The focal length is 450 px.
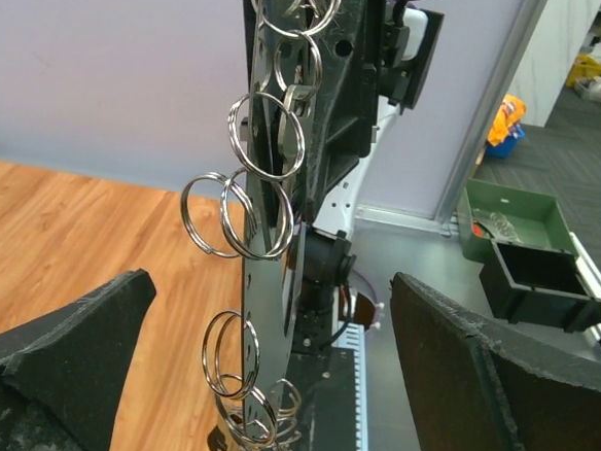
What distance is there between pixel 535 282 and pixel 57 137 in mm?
975

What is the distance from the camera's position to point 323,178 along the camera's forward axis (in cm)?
20.5

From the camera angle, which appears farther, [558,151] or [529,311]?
[558,151]

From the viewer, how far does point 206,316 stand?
2.125 ft

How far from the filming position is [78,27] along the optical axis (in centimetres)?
77.5

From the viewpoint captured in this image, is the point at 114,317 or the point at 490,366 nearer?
the point at 490,366

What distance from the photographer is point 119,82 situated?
0.829m

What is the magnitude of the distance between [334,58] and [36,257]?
0.662 meters

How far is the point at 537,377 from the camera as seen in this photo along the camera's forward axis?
75 mm

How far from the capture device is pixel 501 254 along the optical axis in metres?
0.787

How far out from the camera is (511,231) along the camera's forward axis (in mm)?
931

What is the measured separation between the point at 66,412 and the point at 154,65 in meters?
0.821

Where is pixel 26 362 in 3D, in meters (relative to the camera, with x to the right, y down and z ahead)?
(-0.048, 0.024, 0.074)

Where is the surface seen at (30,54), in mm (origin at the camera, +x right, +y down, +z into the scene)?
(-515, -327, 809)

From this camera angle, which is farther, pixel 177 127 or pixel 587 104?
pixel 587 104

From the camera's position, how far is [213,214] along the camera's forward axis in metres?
0.846

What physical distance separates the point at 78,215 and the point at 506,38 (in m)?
0.783
